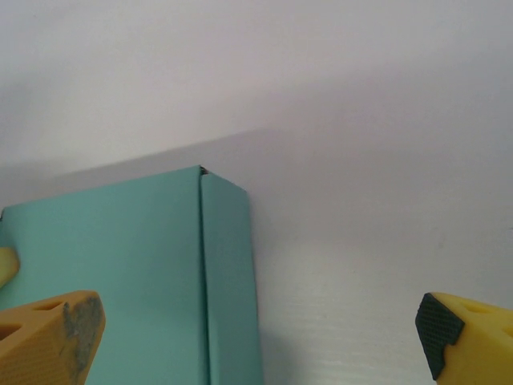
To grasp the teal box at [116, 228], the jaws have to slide left.
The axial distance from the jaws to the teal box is 0.053 metres.
